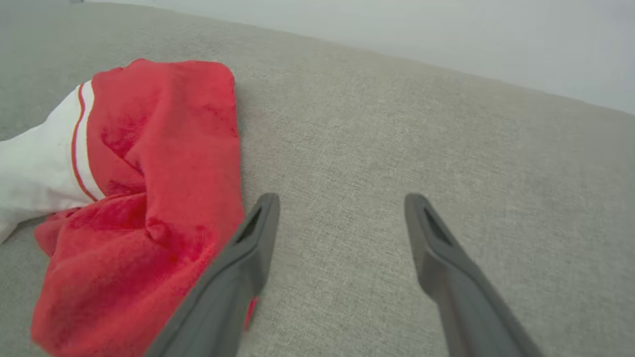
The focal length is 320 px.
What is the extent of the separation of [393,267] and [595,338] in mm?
128

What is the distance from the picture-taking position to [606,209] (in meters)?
0.232

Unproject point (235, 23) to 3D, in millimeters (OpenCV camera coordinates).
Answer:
(-129, -244, 502)

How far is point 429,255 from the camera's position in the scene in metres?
0.078

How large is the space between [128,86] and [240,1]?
0.510 meters

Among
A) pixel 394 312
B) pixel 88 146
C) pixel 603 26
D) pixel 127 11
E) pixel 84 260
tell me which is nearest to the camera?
pixel 84 260

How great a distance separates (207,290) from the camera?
0.240ft

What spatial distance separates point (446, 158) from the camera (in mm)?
266

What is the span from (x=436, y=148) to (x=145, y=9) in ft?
1.775

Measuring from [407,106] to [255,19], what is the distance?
0.494 meters

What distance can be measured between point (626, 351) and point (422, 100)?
261 mm

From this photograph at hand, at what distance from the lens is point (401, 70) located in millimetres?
383

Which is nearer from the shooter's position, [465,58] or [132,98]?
[132,98]

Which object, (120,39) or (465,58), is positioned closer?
(120,39)

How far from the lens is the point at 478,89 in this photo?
0.357m

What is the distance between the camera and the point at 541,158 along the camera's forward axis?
0.272 m

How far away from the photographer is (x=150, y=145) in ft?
0.655

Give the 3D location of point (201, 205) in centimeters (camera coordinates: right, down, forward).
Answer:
(-6.6, 1.5, 18.2)

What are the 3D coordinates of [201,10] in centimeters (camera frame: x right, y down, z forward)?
(-25.8, -37.7, 71.6)

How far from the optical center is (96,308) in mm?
141

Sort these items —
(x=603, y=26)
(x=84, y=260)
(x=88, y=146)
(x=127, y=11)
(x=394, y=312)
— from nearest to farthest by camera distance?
1. (x=84, y=260)
2. (x=394, y=312)
3. (x=88, y=146)
4. (x=603, y=26)
5. (x=127, y=11)

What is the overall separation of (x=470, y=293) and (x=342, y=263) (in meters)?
0.143

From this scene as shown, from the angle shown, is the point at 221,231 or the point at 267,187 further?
the point at 267,187
